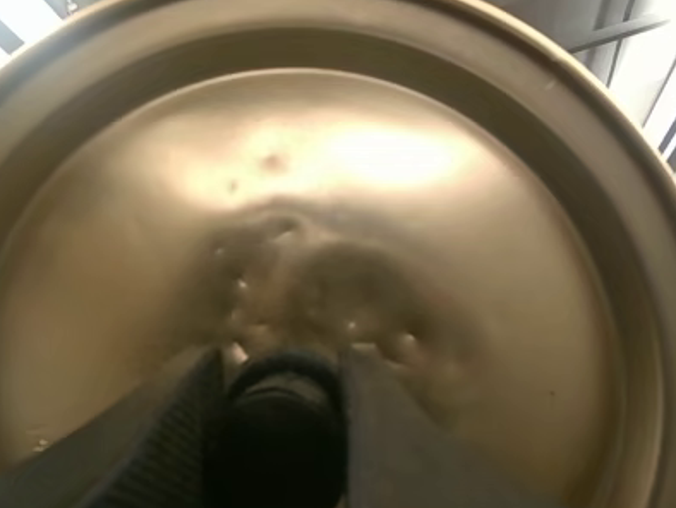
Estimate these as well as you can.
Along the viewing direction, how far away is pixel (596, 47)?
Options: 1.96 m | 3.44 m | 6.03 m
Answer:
1.96 m
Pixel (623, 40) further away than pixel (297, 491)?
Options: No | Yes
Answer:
Yes
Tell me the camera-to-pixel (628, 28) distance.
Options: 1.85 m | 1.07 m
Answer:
1.85 m
